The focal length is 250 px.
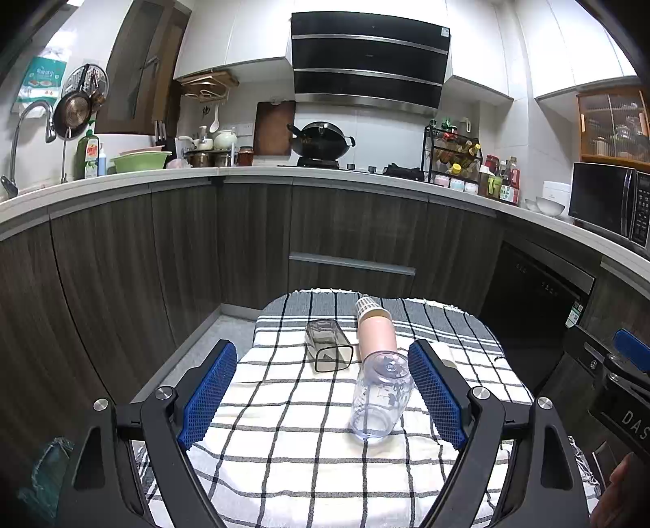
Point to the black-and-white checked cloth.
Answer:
(284, 446)

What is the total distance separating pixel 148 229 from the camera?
0.683 meters

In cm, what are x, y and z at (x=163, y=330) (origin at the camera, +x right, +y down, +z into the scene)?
(-62.3, 21.3, 82.1)

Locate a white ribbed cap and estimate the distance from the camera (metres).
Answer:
[367,307], 0.520 metres

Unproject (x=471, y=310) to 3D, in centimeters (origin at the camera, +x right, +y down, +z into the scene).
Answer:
(77.7, 17.5, 112.4)

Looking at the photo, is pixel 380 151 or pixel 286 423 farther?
pixel 380 151

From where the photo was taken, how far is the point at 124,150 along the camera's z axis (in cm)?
89.6

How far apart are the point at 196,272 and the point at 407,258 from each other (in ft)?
3.153

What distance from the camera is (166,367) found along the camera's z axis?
2.757 ft

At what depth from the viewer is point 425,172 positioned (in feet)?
4.356

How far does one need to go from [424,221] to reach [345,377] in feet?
2.750

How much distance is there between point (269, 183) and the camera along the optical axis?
1041mm

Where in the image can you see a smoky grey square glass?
[328, 345]

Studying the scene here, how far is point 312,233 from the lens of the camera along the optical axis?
1.108 meters

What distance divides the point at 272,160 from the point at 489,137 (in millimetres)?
1439

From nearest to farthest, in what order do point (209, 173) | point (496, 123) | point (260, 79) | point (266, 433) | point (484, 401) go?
point (484, 401), point (266, 433), point (209, 173), point (496, 123), point (260, 79)

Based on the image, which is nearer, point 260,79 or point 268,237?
point 268,237

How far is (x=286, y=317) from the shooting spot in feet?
1.856

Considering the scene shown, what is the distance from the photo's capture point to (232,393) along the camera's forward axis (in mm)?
342

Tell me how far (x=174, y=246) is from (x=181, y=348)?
1.502ft
